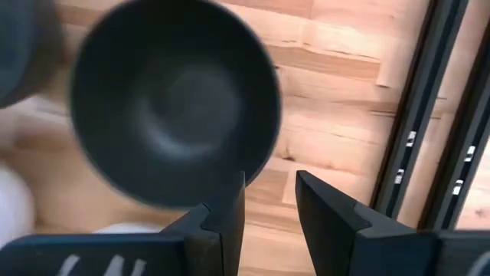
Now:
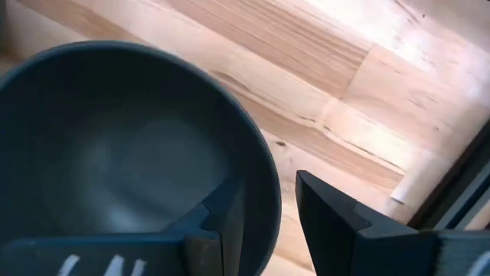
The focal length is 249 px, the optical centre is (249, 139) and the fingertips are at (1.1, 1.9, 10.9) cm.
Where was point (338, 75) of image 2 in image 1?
[301, 1]
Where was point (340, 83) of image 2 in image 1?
[305, 5]
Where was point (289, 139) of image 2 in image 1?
[281, 62]
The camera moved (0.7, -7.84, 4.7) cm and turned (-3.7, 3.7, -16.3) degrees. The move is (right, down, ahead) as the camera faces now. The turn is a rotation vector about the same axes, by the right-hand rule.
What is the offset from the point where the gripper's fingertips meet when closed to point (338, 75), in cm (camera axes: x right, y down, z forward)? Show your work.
In image 1: (301, 1)
Lens distortion: small
Corrected for the turn = (301, 1) rotated by (3.7, -3.7, 16.3) degrees = (326, 1)
Shift in y = 1 − 75 = -74 px
Pixels from centre = 1 − 139 = -138 px
Depth = (focal length × move down − pixels from centre × move ahead) / shift = (249 × (-7.84) − (-138) × 4.7) / (-74) = (-1952.16 − (-648.6)) / (-74) = -1303.56 / (-74) = 17.6 cm
Right of the camera = (x − centre x) × depth / focal length = (338 − 249) × 17.6 / 249 = 6.3 cm
Down from the camera = (y − centre y) × depth / focal length = (75 − 139) × 17.6 / 249 = -4.5 cm
Offset = (right, down, depth) − fingertips = (6.3, -4.5, 17.6) − (1.1, 1.9, 10.9) = (5.2, -6.4, 6.7) cm
Is that point where the fingertips would close? no
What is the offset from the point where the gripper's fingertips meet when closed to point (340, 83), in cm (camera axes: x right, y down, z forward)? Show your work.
In image 1: (305, 5)
Lens distortion: small
Corrected for the turn = (305, 5) rotated by (3.7, -3.7, 16.3) degrees = (328, 6)
Shift in y = 6 − 83 = -77 px
Pixels from centre = 6 − 139 = -133 px
Depth = (focal length × move down − pixels from centre × move ahead) / shift = (249 × (-7.84) − (-133) × 4.7) / (-77) = (-1952.16 − (-625.1)) / (-77) = -1327.06 / (-77) = 17.2 cm
Right of the camera = (x − centre x) × depth / focal length = (340 − 249) × 17.2 / 249 = 6.3 cm
Down from the camera = (y − centre y) × depth / focal length = (83 − 139) × 17.2 / 249 = -3.9 cm
Offset = (right, down, depth) − fingertips = (6.3, -3.9, 17.2) − (1.1, 1.9, 10.9) = (5.2, -5.8, 6.3) cm
Is that point where the fingertips would close? no
